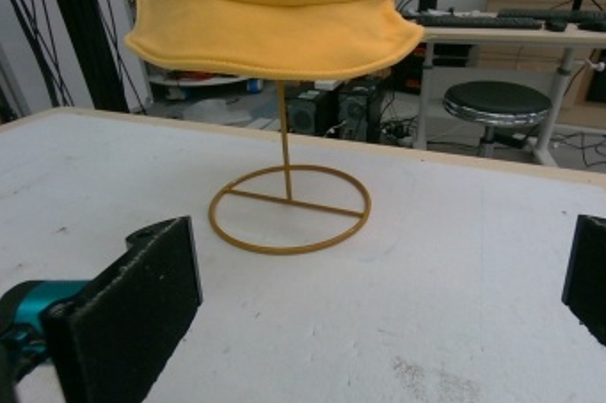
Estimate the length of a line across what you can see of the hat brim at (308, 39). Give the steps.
Actual span ~ 19.6 cm
Opposite edges: (125, 39), (420, 39)
Span in the image = 420 - 125 = 295 px
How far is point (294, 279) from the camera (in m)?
0.297
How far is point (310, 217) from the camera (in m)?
0.367
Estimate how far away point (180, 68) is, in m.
0.227
